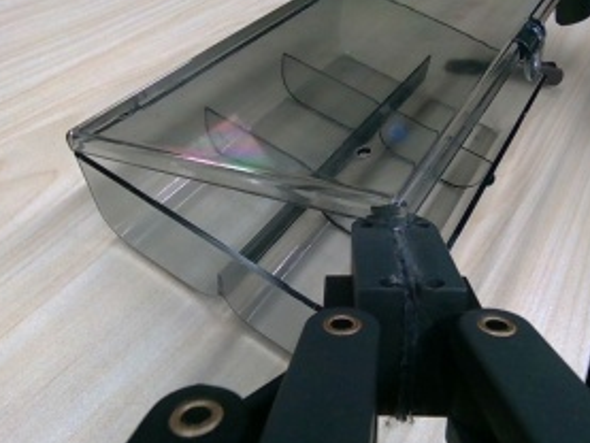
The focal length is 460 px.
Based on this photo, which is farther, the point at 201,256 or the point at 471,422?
the point at 201,256

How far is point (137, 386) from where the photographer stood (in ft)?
0.534

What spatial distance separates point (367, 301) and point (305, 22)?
20.7 cm

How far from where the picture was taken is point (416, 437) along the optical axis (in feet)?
0.515

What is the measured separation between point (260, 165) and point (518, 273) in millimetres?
131

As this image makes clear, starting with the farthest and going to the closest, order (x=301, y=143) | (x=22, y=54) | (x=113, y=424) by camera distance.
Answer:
(x=22, y=54) > (x=301, y=143) > (x=113, y=424)

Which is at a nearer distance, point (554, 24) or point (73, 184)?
point (73, 184)

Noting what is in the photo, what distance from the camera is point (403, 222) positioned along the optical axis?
97 mm

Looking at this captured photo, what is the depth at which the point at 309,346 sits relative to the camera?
0.067 metres

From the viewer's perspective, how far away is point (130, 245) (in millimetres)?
195

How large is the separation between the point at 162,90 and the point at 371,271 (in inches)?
5.56

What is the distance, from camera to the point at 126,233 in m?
0.185

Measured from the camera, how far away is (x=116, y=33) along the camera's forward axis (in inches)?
11.17

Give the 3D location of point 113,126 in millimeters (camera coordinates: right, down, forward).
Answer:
(-65, -35, 177)

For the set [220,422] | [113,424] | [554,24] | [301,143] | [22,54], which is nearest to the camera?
[220,422]

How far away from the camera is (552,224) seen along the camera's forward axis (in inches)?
8.77

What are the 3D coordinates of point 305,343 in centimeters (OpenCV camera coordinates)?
(0.2, 1.8, 6.7)

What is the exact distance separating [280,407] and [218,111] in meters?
0.185

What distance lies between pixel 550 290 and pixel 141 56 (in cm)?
24.9

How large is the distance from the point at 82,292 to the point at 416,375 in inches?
5.71

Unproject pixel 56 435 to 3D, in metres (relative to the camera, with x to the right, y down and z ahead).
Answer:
(-0.073, 0.067, 0.152)

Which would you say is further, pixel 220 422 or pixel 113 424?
pixel 113 424

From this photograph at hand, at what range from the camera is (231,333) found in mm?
176
